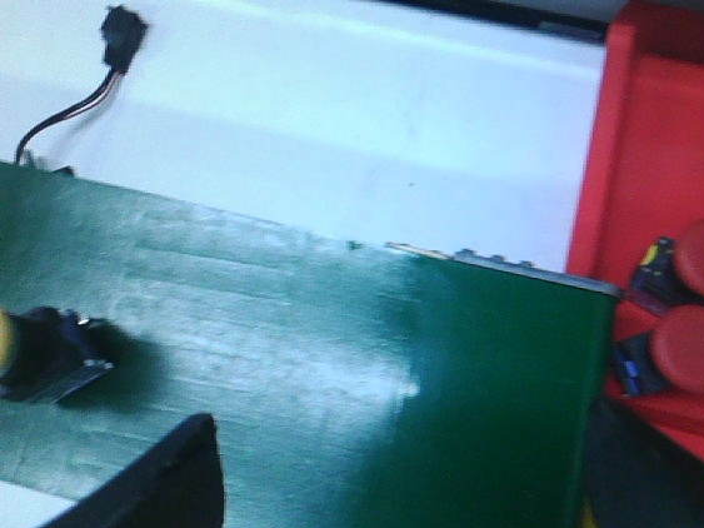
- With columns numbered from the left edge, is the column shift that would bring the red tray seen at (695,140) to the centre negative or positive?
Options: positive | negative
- negative
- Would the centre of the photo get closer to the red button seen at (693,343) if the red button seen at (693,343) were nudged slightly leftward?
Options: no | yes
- yes
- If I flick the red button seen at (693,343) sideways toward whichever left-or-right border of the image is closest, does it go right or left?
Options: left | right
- right
